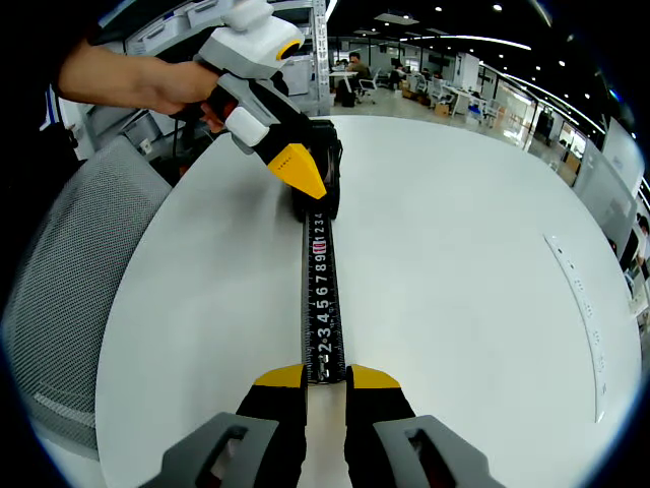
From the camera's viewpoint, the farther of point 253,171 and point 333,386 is point 253,171.
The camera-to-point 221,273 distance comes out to 17 centimetres.
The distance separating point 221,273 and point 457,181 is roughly 31 centimetres.
